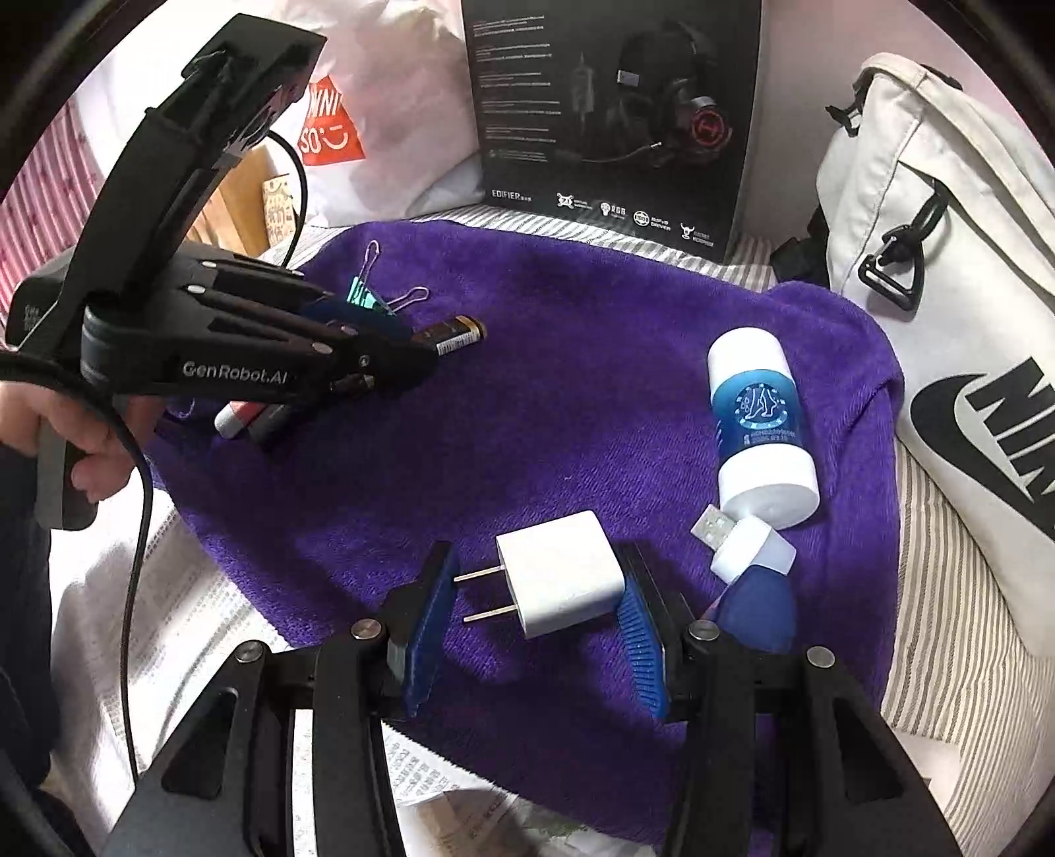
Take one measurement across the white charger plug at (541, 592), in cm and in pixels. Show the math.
True size ≈ 2.9 cm
Opposite edges: (522, 528), (553, 631)
Size in pixels = √((553 − 522)² + (631 − 528)²) = 108 px
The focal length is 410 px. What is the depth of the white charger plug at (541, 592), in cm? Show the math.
Depth = focal length × true size / size in pixels = 410 × 2.9 / 108 = 11.0 cm
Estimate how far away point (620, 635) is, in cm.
11.6
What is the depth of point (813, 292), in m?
0.160
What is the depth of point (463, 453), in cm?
15.9
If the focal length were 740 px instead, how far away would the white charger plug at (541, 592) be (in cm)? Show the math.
Depth = focal length × true size / size in pixels = 740 × 2.9 / 108 = 19.9 cm
